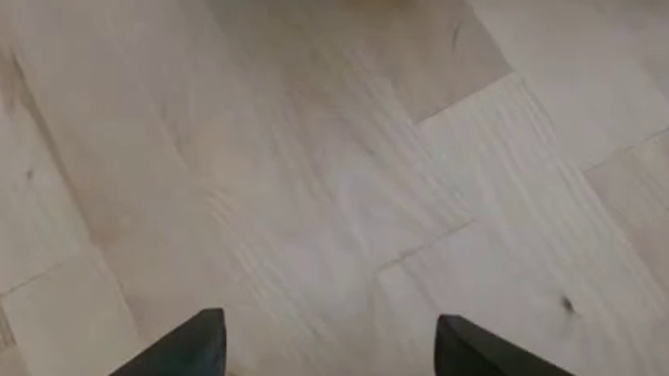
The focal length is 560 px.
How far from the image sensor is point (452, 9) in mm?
255

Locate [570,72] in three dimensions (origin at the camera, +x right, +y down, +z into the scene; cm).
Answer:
(9.8, -4.7, 24.7)

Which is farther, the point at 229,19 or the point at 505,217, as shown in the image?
the point at 229,19

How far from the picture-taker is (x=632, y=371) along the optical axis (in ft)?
0.690

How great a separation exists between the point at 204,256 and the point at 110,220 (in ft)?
0.142

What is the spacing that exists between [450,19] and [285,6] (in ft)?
0.237

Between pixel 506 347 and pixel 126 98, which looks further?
pixel 126 98

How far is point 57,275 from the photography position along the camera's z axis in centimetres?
21.6

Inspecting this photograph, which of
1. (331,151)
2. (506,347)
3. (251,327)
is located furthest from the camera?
(331,151)

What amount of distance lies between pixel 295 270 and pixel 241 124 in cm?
6.7

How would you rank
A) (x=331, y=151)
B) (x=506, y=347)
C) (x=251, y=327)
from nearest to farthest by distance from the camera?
(x=506, y=347), (x=251, y=327), (x=331, y=151)

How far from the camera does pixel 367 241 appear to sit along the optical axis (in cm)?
22.3

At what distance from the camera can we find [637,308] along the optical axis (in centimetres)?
21.8

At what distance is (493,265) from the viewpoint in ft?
0.727

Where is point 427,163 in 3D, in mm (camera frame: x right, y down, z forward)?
(37, -9, 234)

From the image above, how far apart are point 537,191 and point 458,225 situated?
0.114ft

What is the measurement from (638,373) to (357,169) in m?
0.131

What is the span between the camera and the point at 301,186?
23.0 cm

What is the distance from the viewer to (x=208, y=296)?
0.706ft

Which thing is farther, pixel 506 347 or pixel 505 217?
pixel 505 217

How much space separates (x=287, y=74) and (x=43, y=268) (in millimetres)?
131

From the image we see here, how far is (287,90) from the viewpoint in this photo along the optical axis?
243 millimetres

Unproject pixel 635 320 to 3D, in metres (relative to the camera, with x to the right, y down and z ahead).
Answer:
(0.113, 0.050, 0.216)
